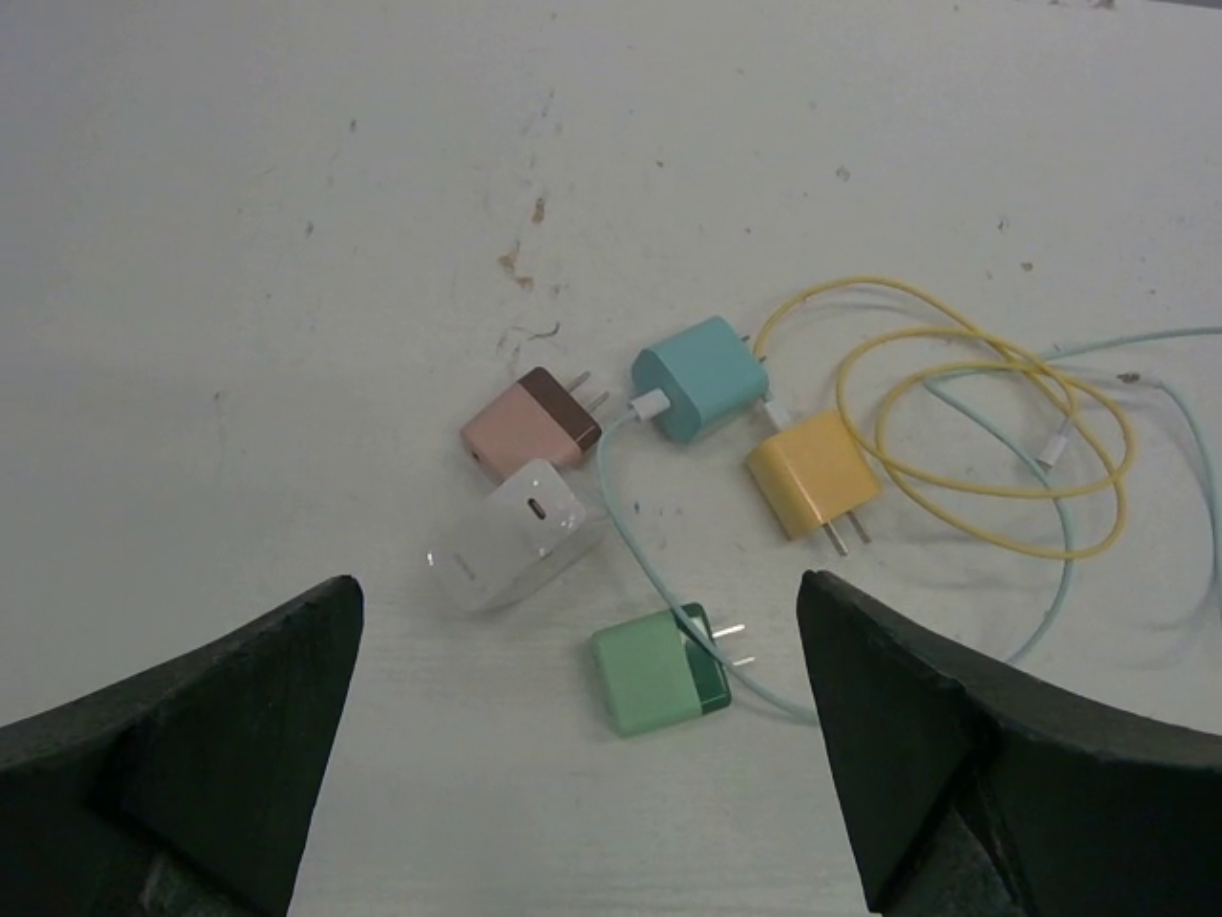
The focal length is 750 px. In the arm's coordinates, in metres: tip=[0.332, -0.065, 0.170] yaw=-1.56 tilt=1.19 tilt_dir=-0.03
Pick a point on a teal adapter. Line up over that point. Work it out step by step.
Teal adapter: pixel (701, 367)
Spot straight below the gripper: (558, 659)
Error right in the picture ≈ 0.054 m
Error up in the picture ≈ 0.114 m
Picture right, in the arm's axes = (cos(yaw), sin(yaw)) = (cos(-1.56), sin(-1.56)) = (0.011, -1.000)
Picture up, in the arm's axes = (-sin(yaw), cos(yaw)) = (1.000, 0.011)
Move = error right × picture right + error up × picture up = 0.054 × (0.011, -1.000) + 0.114 × (1.000, 0.011) = (0.115, -0.053) m
Goal = tip + move = (0.332, -0.065) + (0.115, -0.053) = (0.447, -0.118) m
Length of the move = √(0.115² + (-0.053)²) = 0.127 m
Already lined up (within 0.02 m)? 0.127 ≥ 0.02, so no
